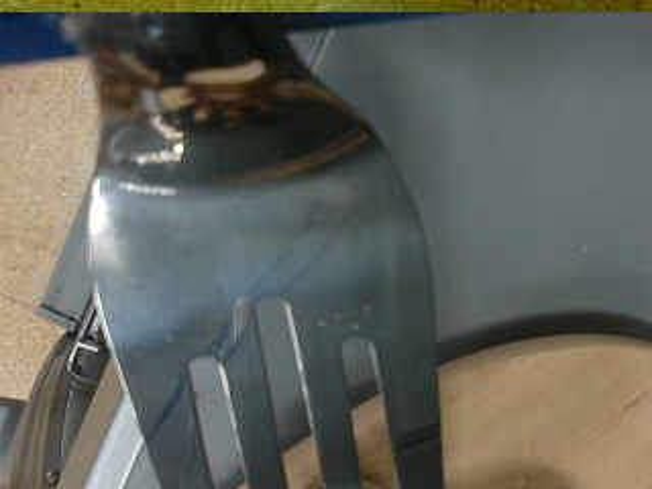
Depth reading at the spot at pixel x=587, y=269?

It's about 16.2 centimetres away.

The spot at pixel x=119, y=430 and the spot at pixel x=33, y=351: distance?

Roughly 27.7 centimetres.

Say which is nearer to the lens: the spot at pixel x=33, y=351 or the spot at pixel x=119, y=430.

The spot at pixel x=119, y=430 is closer.

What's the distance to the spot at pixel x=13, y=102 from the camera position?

36.2 centimetres or so.

